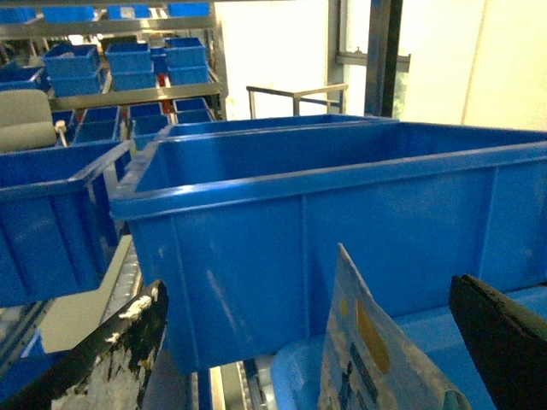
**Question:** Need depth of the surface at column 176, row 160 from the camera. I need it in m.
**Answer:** 0.554 metres

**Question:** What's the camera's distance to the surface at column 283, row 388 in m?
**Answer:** 0.272 metres

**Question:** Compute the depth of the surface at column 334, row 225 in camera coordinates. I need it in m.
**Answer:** 0.286 metres

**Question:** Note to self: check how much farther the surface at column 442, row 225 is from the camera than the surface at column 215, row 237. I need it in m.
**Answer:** 0.059 metres

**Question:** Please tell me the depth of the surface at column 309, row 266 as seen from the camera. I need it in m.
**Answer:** 0.292 metres

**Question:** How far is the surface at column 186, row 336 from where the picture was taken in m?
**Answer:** 0.286 metres

